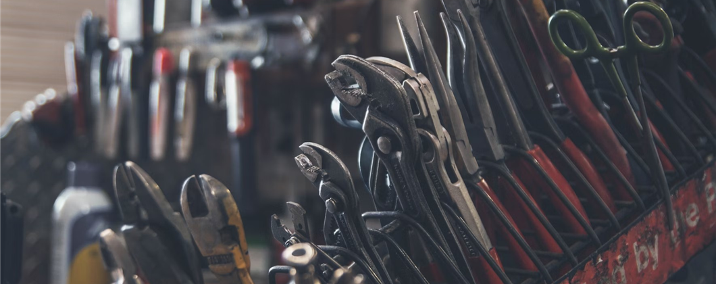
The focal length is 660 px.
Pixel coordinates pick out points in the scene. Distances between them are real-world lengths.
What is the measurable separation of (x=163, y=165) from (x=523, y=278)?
1.24m

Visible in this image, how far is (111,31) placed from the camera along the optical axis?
1.71 metres

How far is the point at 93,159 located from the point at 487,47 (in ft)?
4.23

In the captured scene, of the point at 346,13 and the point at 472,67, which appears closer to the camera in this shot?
the point at 472,67

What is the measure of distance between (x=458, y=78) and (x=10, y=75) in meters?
1.78

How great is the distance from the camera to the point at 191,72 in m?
1.65

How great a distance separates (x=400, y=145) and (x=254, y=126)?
996 mm

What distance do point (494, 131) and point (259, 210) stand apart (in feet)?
3.65

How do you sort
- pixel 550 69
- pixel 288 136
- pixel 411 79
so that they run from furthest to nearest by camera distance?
1. pixel 288 136
2. pixel 550 69
3. pixel 411 79

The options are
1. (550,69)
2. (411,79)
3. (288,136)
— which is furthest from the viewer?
(288,136)

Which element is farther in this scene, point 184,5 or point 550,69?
point 184,5

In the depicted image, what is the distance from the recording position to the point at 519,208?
597mm

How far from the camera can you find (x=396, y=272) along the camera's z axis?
557 millimetres

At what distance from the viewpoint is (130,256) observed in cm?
53

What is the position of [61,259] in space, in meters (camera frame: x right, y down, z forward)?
(-0.56, 0.22, 1.24)

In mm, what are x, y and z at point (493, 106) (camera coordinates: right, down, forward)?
(124, -33, 602)

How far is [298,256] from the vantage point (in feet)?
1.29

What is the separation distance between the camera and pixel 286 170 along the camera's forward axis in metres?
1.66

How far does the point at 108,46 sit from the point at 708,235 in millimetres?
1460

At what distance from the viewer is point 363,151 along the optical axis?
598mm

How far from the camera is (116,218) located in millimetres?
1335

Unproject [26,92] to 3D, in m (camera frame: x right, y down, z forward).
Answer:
(-1.01, -0.15, 1.99)

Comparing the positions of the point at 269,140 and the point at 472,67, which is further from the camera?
the point at 269,140
